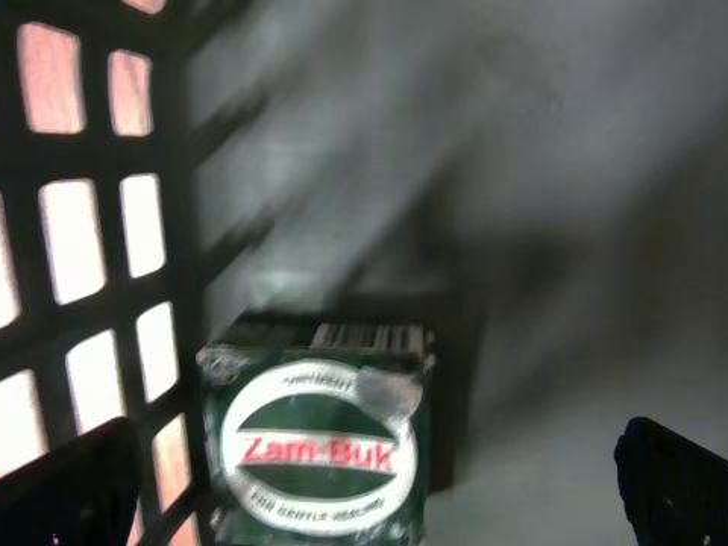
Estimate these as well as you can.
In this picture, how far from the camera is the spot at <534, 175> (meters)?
Looks like 0.14 meters.
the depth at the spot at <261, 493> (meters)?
Around 0.14 meters.
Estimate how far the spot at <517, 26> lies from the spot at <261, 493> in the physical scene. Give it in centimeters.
Straight line: 15 centimeters.
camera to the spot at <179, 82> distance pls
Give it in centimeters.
Estimated at 14 centimeters.
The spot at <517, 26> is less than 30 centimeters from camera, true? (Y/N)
Y
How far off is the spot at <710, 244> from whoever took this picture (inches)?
5 inches, roughly.
